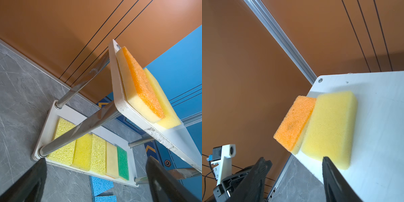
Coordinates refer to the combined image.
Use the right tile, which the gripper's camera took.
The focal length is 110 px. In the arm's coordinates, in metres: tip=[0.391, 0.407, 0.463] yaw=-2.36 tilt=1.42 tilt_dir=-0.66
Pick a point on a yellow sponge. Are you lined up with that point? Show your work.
Yellow sponge: at (330, 129)
Going straight down, the gripper lands at: (342, 192)
Gap right in the picture ≈ 0.015 m (measured parallel to the ground, though from here the point appears left of the landing spot)
Gap up in the picture ≈ 0.067 m
Picture right, in the arm's axes = (cos(yaw), sin(yaw)) = (cos(-2.36), sin(-2.36)) = (-0.710, -0.704)
Picture up, in the arm's axes = (-sin(yaw), cos(yaw)) = (0.704, -0.710)
Move = gap right × picture right + gap up × picture up = 0.015 × (-0.710, -0.704) + 0.067 × (0.704, -0.710) = (0.037, -0.058) m
Goal = tip + move = (0.391, 0.407) + (0.037, -0.058) = (0.428, 0.349) m
Length of the move = √(0.037² + (-0.058)²) = 0.069 m
Lined up (within 0.02 m)? 0.069 ≥ 0.02, so no
